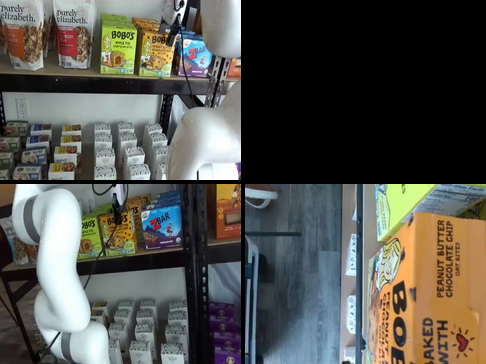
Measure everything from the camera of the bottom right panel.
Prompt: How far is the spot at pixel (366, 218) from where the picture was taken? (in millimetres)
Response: 289 mm.

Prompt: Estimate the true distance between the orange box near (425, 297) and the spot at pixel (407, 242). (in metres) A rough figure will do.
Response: 0.04 m.

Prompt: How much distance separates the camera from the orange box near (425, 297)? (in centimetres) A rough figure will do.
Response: 13 cm.

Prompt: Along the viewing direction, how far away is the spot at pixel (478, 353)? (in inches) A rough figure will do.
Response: 5 in.

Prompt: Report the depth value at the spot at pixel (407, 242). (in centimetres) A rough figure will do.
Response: 14 cm.

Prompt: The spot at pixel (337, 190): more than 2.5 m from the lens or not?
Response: No.

